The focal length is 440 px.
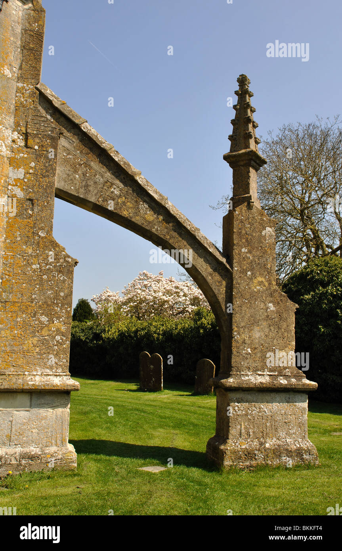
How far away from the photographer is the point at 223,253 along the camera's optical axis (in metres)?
6.48

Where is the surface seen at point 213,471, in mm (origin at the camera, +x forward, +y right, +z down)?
(5590, 538, 2504)

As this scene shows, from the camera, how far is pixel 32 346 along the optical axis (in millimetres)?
5020

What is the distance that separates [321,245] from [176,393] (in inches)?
333

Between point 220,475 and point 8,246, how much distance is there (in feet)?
12.4

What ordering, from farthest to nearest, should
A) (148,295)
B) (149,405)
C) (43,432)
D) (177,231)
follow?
(148,295)
(149,405)
(177,231)
(43,432)

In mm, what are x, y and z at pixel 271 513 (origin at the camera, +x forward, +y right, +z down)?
(4273, 981, 2333)

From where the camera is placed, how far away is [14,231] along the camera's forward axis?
5125 mm

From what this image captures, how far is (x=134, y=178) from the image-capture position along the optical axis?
5.77m

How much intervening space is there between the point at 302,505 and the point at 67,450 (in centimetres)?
262

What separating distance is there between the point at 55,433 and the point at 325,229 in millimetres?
15563

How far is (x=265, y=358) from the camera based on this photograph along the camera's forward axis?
5977 millimetres

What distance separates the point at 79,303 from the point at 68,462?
24.6 metres

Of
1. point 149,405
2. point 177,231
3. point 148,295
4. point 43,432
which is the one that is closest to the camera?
point 43,432

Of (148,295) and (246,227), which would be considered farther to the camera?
(148,295)

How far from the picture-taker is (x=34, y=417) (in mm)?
4930

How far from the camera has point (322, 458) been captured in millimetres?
6375

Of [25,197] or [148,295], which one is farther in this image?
[148,295]

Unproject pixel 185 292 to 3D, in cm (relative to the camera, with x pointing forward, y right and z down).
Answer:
(2381, 78, 92)

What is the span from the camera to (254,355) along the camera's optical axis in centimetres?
595

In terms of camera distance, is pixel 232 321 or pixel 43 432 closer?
pixel 43 432

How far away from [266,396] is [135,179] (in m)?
3.38

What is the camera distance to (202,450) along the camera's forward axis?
686cm
